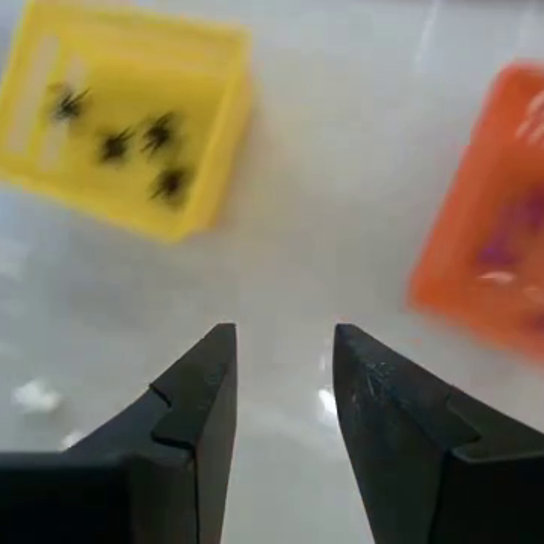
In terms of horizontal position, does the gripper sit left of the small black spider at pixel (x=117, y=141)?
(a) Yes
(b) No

(b)

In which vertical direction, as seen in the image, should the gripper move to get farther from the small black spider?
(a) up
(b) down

(b)

